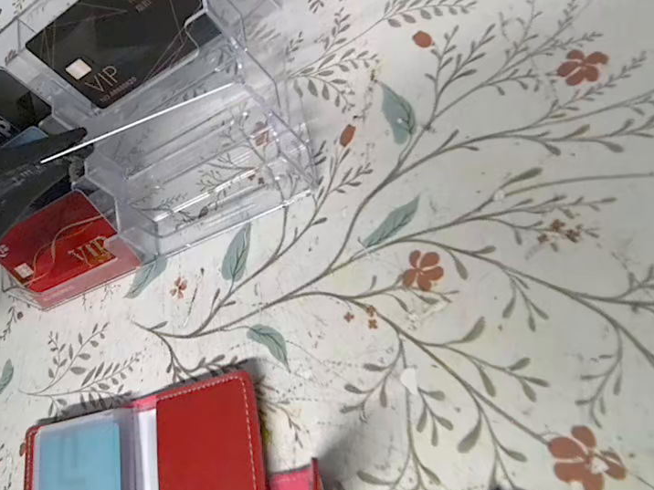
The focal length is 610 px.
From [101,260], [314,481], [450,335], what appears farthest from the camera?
[101,260]

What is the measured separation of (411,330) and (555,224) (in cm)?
6.2

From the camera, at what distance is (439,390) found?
9.65 inches

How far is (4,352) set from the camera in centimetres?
37.0

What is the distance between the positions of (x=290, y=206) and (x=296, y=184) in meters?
0.010

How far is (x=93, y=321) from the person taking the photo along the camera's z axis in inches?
13.31

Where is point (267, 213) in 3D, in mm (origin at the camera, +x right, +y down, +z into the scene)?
(-31, -15, 298)

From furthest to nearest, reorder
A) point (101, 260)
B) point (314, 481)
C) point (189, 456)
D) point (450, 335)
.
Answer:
point (101, 260), point (189, 456), point (450, 335), point (314, 481)

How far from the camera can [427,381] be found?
0.811 feet

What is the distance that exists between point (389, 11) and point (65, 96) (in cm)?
15.9

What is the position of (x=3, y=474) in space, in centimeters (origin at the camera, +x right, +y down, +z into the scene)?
(-19.2, 12.8, 34.5)

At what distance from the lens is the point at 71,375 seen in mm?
337

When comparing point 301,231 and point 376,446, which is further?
point 301,231

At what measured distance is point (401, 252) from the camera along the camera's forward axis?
0.865ft

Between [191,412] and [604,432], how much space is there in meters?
0.160

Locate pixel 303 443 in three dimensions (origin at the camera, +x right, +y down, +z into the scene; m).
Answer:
(-0.013, 0.075, 0.265)

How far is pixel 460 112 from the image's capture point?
265mm

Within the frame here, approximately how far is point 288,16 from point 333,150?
0.269 ft

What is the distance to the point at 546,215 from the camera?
24.2cm

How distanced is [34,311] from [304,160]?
0.205m

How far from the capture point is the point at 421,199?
264mm

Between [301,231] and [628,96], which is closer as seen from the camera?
[628,96]

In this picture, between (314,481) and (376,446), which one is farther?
(376,446)
